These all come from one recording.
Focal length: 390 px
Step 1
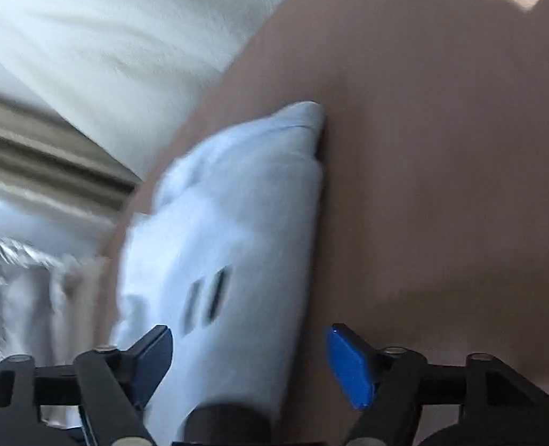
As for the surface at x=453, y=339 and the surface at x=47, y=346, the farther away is the surface at x=47, y=346.
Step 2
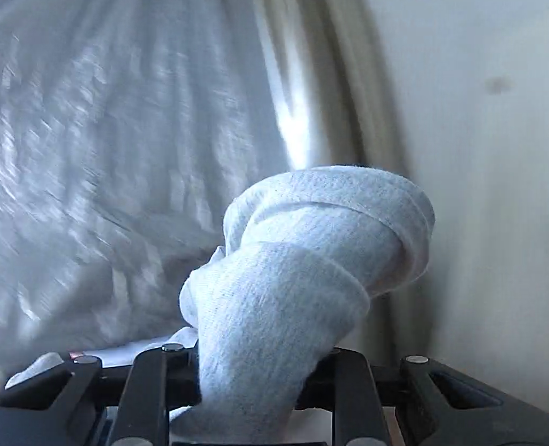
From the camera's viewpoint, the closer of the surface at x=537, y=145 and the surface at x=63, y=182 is the surface at x=537, y=145.
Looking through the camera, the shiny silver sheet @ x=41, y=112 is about 0.776 m away.
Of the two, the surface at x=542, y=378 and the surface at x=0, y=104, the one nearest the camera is the surface at x=542, y=378.
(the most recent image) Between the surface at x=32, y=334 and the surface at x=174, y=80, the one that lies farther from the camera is the surface at x=174, y=80.
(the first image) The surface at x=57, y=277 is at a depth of 0.525 m.
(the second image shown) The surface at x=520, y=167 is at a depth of 0.510 m.
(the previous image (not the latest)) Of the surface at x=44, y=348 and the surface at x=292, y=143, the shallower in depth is the surface at x=292, y=143.
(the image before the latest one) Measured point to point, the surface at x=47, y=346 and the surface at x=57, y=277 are 0.111 m apart.
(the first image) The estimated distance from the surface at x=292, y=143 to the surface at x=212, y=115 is 0.254 m.
